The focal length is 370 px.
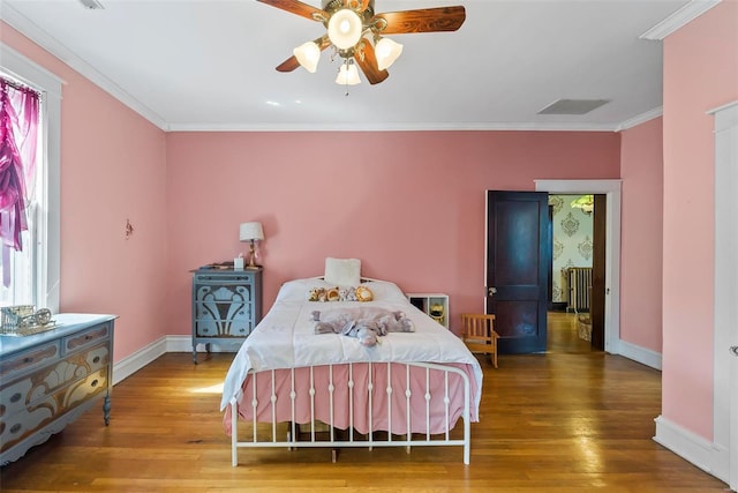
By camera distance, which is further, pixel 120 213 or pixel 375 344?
pixel 120 213

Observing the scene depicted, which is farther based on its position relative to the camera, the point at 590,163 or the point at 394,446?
the point at 590,163

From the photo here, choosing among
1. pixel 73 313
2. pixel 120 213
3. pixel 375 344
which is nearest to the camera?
pixel 375 344

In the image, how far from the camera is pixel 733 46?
80.6 inches

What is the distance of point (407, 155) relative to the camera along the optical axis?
4445 millimetres

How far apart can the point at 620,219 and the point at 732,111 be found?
2634mm

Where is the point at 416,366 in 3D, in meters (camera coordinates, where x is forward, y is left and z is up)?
(2.28, -0.30, -0.75)

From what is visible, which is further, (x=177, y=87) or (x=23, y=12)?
(x=177, y=87)

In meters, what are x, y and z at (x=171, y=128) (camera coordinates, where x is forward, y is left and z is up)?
(4.40, 2.37, 1.41)

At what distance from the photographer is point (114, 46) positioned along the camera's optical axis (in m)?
2.68

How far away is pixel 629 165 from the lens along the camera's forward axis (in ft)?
14.3

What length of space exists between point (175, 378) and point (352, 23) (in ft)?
11.6

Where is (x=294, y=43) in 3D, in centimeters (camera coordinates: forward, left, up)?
(263, 53, 146)

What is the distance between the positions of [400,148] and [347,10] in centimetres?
285

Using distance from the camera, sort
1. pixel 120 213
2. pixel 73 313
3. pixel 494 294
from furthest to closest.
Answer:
pixel 494 294, pixel 120 213, pixel 73 313

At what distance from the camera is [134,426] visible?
106 inches

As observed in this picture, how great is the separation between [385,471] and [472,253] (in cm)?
287

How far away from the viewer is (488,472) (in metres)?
2.17

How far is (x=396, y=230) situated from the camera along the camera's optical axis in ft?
14.7

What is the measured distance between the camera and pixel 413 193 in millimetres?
4461

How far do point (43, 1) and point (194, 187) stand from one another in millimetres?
2378

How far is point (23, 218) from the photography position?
97.6 inches

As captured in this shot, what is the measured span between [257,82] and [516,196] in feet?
10.0
